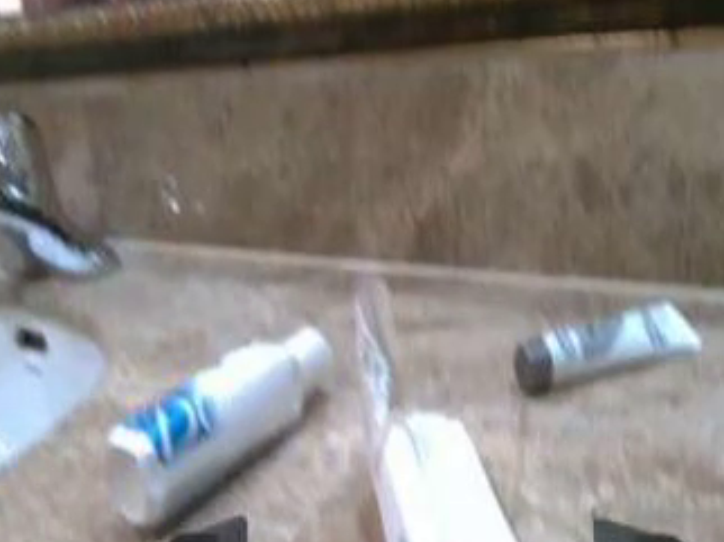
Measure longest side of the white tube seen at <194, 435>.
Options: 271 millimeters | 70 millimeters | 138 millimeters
138 millimeters
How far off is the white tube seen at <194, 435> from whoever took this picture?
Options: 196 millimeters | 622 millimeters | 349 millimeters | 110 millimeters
349 millimeters
